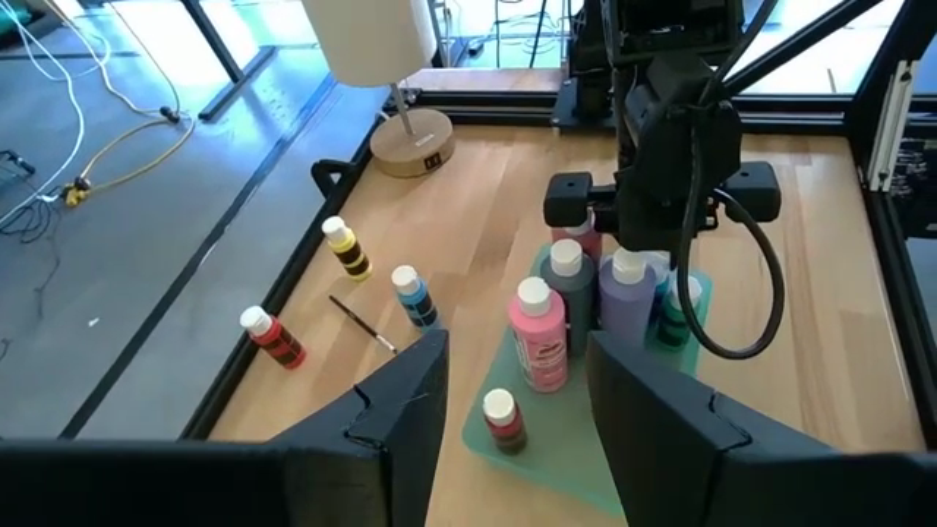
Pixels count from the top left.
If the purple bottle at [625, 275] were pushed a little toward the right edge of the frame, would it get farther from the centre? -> yes
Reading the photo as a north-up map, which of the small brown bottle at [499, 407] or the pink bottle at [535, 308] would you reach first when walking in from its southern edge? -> the small brown bottle
